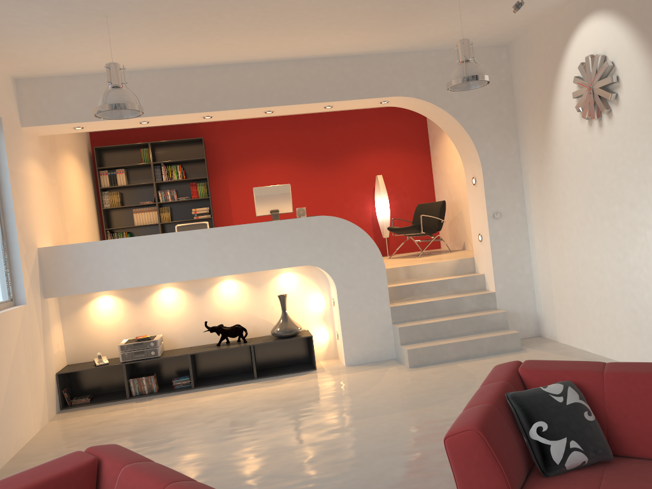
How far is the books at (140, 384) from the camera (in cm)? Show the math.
Opposite edges: (139, 377), (142, 394)
Real size ≈ 19.6 cm
Size in pixels = √((142 − 139)² + (394 − 377)²) = 17 px
Focal length ≈ 560 px
Depth = focal length × real size ÷ size in pixels = 560 × 19.6 ÷ 17 = 645.6 cm
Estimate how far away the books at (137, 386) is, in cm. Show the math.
Opposite edges: (136, 378), (138, 395)
Real size ≈ 19.3 cm
Size in pixels = √((138 − 136)² + (395 − 378)²) = 17 px
Depth = focal length × real size ÷ size in pixels = 560 × 19.3 ÷ 17 = 635.8 cm
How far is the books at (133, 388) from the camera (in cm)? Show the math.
Opposite edges: (131, 378), (135, 395)
Real size ≈ 19.4 cm
Size in pixels = √((135 − 131)² + (395 − 378)²) = 17 px
Depth = focal length × real size ÷ size in pixels = 560 × 19.4 ÷ 17 = 639.1 cm
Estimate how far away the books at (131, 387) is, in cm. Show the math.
Opposite edges: (130, 378), (133, 396)
Real size ≈ 19.6 cm
Size in pixels = √((133 − 130)² + (396 − 378)²) = 18 px
Depth = focal length × real size ÷ size in pixels = 560 × 19.6 ÷ 18 = 609.8 cm
